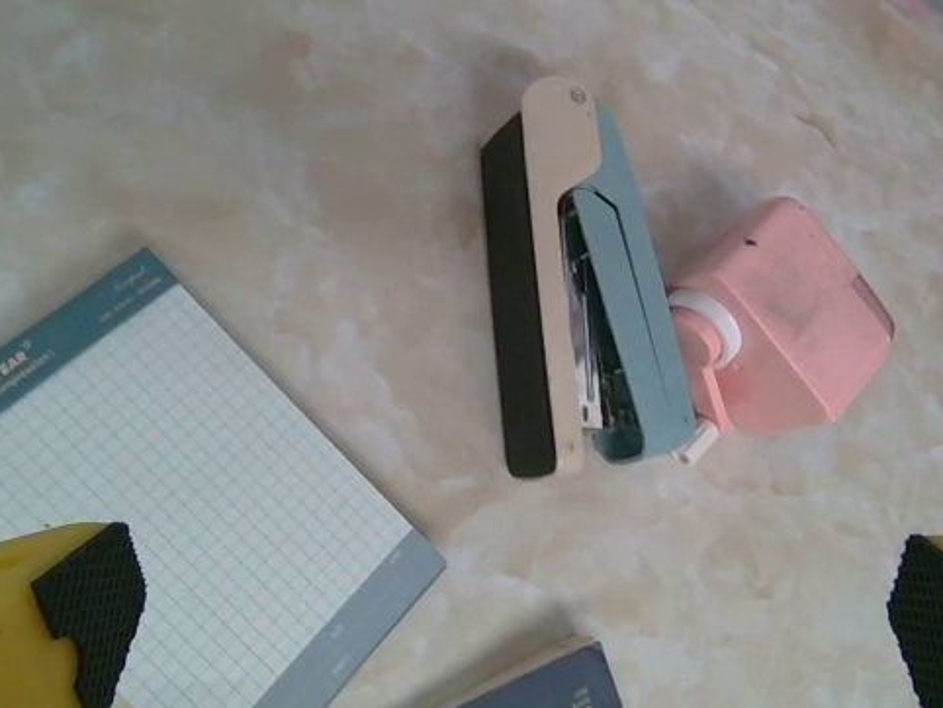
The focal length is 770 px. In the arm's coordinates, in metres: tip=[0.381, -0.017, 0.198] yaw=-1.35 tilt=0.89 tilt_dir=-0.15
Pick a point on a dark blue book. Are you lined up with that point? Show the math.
Dark blue book: at (556, 703)
Where the gripper would land if lowered vertically: (291, 568)
Gap right in the image ≈ 0.091 m
Gap up in the image ≈ -0.042 m
Image right, in the arm's axes = (cos(yaw), sin(yaw)) = (cos(-1.35), sin(-1.35)) = (0.219, -0.976)
Image up, in the arm's axes = (-sin(yaw), cos(yaw)) = (0.976, 0.219)
Move = gap right × image right + gap up × image up = 0.091 × (0.219, -0.976) + (-0.042) × (0.976, 0.219) = (-0.021, -0.098) m
New position = tip + move = (0.381, -0.017) + (-0.021, -0.098) = (0.360, -0.115) m
Length of the move = √((-0.021)² + (-0.098)²) = 0.100 m
Lined up (within 0.02 m)? 0.100 ≥ 0.02, so no
